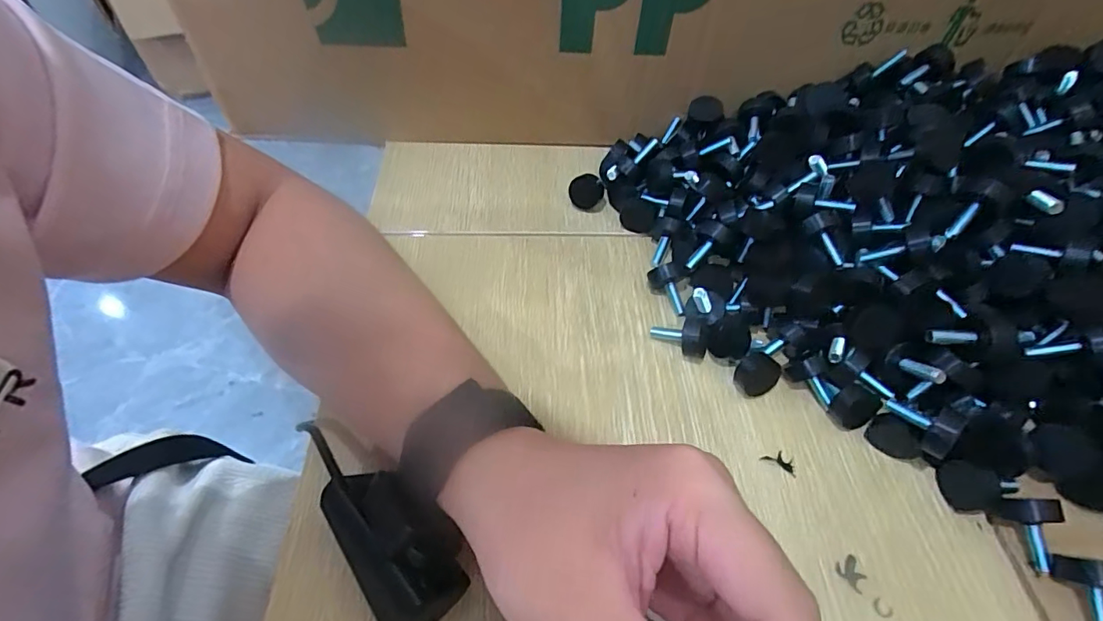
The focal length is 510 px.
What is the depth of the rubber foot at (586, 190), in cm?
38.4
